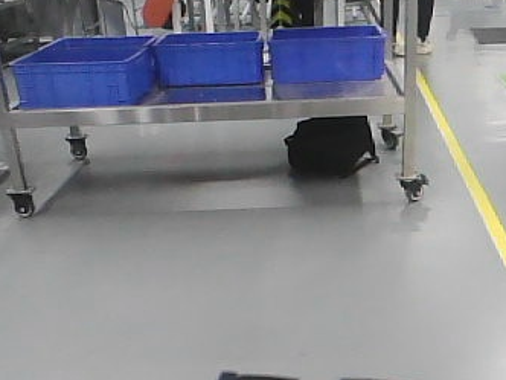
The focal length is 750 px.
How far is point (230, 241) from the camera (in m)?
2.414
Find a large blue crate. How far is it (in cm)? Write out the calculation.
Pixel: (75, 72)
Opposite edges: (16, 75), (154, 69)
Span in pixels = sqrt((154 - 16)^2 + (75 - 69)^2) = 138 px
Real span: about 48.4 cm
Distance from the camera = focal length * real span / span in pixels = 750 * 48.4 / 138 = 263.0 cm
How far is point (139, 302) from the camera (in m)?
2.064
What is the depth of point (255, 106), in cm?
252.0
